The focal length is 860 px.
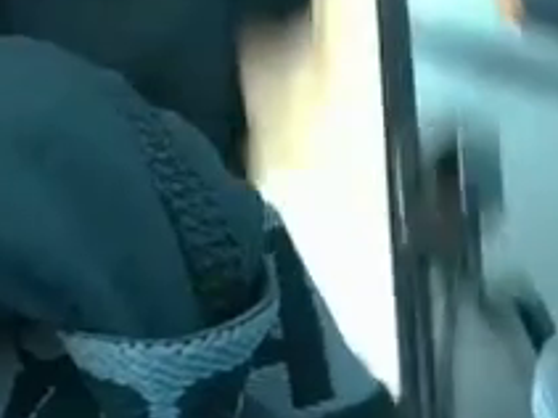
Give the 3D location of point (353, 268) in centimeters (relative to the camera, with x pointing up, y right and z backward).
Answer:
(-3.3, 3.7, -49.3)

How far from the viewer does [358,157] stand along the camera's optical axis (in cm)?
53.4

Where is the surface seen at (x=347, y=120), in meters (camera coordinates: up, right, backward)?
(0.052, 0.037, -0.544)

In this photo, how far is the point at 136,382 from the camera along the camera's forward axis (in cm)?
7.8

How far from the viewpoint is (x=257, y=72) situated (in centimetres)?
52.7

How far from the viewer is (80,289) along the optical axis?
84mm

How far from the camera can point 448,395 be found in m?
0.514

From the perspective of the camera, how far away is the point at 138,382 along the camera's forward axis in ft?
0.256

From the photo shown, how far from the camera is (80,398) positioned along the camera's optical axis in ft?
0.296

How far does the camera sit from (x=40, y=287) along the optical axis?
86mm

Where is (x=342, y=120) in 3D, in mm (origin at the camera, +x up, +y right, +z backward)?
(52, 34, -542)

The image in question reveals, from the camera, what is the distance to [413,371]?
50.0cm
